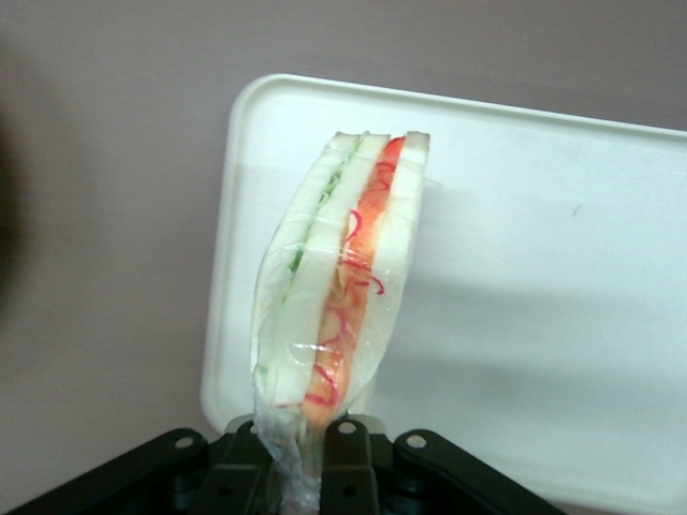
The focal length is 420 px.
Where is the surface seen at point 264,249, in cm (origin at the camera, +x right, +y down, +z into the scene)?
(-6.0, -1.0, 30.5)

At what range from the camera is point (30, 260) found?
32.0 cm

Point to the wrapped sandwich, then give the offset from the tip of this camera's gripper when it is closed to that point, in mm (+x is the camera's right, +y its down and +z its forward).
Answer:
[338,279], offset (10, -47, -35)

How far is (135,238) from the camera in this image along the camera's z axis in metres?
0.313

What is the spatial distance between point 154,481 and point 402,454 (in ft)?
0.197

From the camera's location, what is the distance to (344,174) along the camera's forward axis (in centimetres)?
15.0

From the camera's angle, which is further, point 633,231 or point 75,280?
point 75,280

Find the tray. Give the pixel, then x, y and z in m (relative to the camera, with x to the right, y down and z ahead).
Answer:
(537, 279), at (0.135, 0.012, 0.294)

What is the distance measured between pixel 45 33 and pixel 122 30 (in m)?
0.057

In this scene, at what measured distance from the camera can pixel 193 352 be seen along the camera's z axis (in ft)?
1.059

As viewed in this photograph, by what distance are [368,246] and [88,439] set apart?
1.111ft

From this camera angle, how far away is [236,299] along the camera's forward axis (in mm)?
312

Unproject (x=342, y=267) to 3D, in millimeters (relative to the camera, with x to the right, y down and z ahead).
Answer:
(-1, 1, 130)

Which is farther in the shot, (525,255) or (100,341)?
(100,341)

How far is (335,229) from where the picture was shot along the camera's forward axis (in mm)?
136

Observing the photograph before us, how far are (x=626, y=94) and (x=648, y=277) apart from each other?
0.409 feet

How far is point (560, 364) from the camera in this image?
0.301m

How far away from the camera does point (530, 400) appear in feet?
1.006

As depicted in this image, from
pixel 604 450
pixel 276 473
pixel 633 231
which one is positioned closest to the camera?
pixel 276 473
